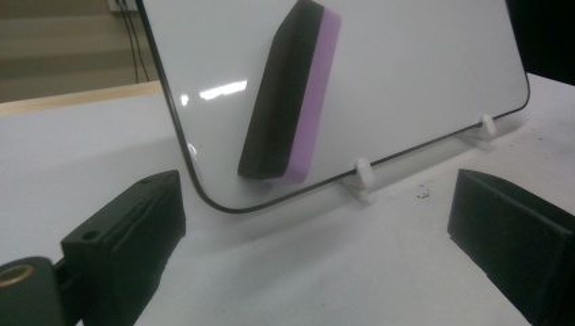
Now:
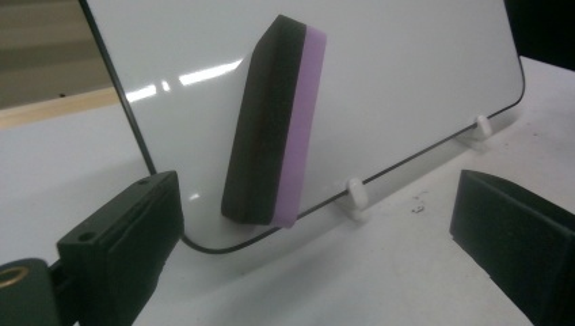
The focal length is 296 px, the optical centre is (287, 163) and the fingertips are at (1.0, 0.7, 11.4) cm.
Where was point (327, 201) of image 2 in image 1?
[335, 178]
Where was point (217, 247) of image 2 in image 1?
[233, 207]
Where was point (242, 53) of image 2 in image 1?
[264, 38]
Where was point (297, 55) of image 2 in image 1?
[314, 30]
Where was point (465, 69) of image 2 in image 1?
[470, 71]
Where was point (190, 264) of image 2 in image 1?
[207, 223]
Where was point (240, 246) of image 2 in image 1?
[254, 208]
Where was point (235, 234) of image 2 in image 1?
[249, 195]
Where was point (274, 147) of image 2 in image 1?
[291, 106]
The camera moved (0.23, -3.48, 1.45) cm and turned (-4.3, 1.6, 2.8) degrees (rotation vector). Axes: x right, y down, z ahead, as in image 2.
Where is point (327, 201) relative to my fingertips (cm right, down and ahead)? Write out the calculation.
Match in image 1: (335, 178)
Lens distortion: small
With the camera's turn undone = (335, 178) rotated by (4.3, -1.6, -2.8) degrees = (327, 154)
Disparity in y = 154 − 201 = -47 px
Pixels from centre = 154 − 163 = -9 px
Depth = (focal length × move down − pixels from centre × move ahead) ÷ disparity = (296 × (-3.48) − (-9) × 1.45) ÷ (-47) = (-1030.08 − (-13.05)) ÷ (-47) = -1017.03 ÷ (-47) = 21.6 cm
Right of the camera = (x − centre x) × depth ÷ focal length = (327 − 287) × 21.6 ÷ 296 = 2.9 cm
Down from the camera = (y − centre y) × depth ÷ focal length = (201 − 163) × 21.6 ÷ 296 = 2.8 cm
From the fingertips = (right, down, depth) − fingertips = (2.9, 2.8, 21.6) − (1.0, 0.7, 11.4) = (1.9, 2.1, 10.2) cm
Would the fingertips close on that exact spot? no
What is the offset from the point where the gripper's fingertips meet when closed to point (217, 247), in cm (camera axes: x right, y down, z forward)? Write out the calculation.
Match in image 1: (233, 207)
Lens distortion: small
With the camera's turn undone = (233, 207) rotated by (4.3, -1.6, -2.8) degrees = (227, 187)
Disparity in y = 187 − 247 = -60 px
Pixels from centre = 187 − 163 = 24 px
Depth = (focal length × move down − pixels from centre × move ahead) ÷ disparity = (296 × (-3.48) − 24 × 1.45) ÷ (-60) = (-1030.08 − 34.8) ÷ (-60) = -1064.88 ÷ (-60) = 17.7 cm
Right of the camera = (x − centre x) × depth ÷ focal length = (217 − 287) × 17.7 ÷ 296 = -4.2 cm
Down from the camera = (y − centre y) × depth ÷ focal length = (247 − 163) × 17.7 ÷ 296 = 5.0 cm
From the fingertips = (right, down, depth) − fingertips = (-4.2, 5.0, 17.7) − (1.0, 0.7, 11.4) = (-5.2, 4.3, 6.3) cm
Would the fingertips close on that exact spot? no
